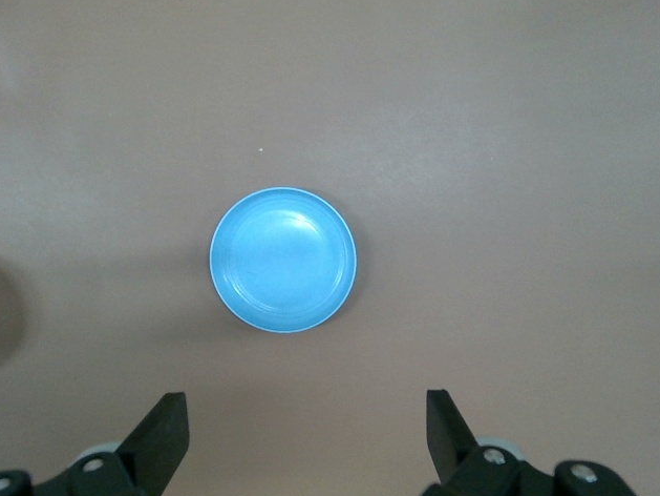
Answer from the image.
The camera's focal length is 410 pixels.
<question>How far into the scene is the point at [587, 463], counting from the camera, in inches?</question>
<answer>4</answer>
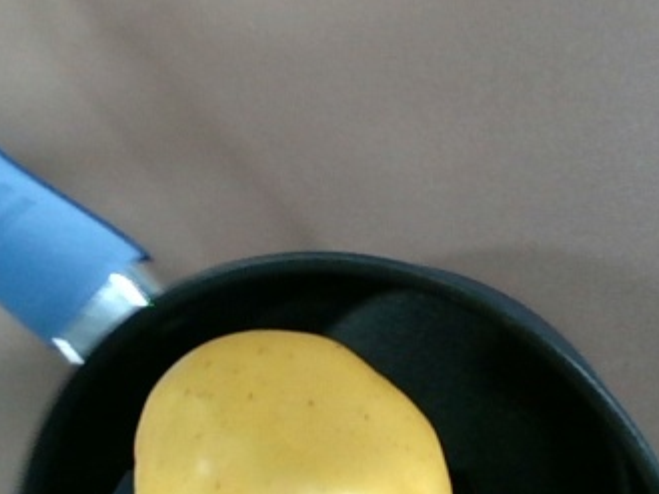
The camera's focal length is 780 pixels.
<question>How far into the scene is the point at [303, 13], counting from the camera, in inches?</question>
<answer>10</answer>
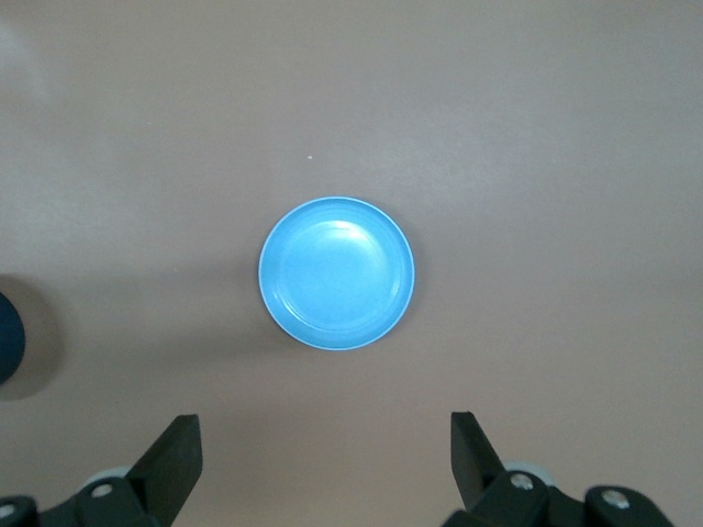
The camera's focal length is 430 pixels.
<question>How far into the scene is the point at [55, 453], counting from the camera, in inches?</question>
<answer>23</answer>
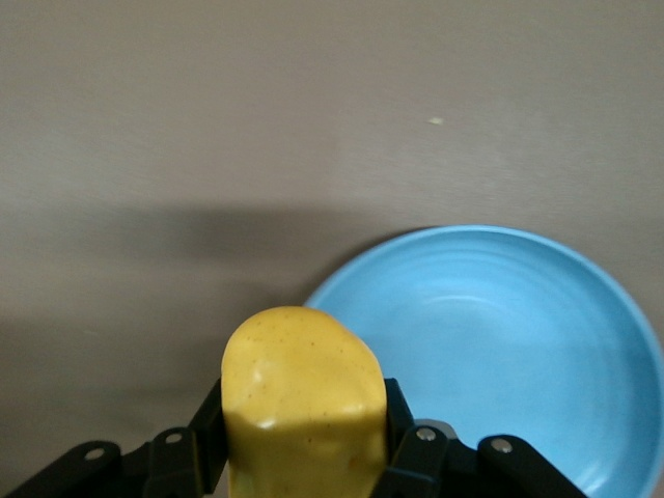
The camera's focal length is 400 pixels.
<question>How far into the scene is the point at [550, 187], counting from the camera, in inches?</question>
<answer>8</answer>
